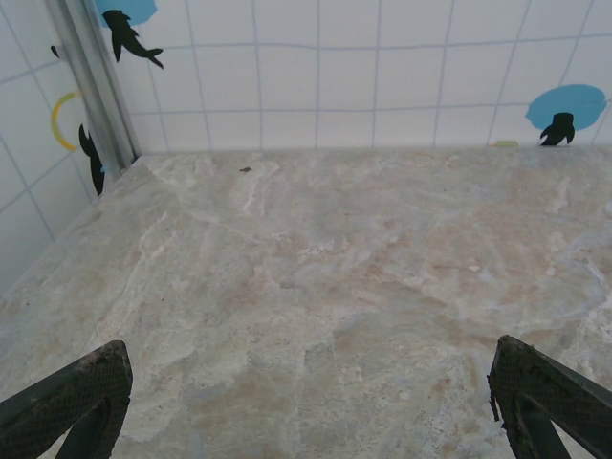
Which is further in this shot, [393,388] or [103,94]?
[103,94]

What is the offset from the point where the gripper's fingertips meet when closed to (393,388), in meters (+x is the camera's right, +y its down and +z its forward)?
(0.048, 0.055, 0.113)

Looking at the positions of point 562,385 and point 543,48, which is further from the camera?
point 543,48

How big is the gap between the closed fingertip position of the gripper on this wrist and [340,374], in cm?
13.3

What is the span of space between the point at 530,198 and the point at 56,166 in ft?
1.617

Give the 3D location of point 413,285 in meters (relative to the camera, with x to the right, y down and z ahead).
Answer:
(0.079, 0.039, 0.271)

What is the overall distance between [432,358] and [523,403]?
5.85 inches

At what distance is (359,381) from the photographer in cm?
21.3

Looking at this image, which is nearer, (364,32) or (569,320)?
(569,320)

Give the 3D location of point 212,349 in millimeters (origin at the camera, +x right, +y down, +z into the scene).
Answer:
(-58, 75, 236)

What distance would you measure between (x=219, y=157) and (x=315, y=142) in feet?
0.424

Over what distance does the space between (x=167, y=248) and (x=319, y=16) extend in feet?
0.988

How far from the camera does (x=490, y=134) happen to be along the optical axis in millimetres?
481

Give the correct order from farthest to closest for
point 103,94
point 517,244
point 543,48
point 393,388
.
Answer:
point 103,94, point 543,48, point 517,244, point 393,388

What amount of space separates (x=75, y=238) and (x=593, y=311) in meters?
0.414

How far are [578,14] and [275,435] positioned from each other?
19.73 inches

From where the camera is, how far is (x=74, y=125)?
1.434 ft

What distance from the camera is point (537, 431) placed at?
8.0cm

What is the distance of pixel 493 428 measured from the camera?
187mm

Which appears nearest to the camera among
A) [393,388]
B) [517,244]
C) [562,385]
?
[562,385]

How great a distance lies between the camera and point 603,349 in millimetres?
220

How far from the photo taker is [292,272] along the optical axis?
0.289 metres

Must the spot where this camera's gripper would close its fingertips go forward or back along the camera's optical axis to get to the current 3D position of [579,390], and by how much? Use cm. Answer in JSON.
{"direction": "back", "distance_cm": 3.0}

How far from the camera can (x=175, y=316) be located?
26.0cm

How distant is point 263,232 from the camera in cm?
33.2

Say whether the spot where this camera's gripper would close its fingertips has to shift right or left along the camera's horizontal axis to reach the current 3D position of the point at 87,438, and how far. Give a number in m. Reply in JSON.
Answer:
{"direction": "left", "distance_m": 0.049}

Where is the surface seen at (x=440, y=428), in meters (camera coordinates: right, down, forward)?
(0.069, 0.101, 0.189)
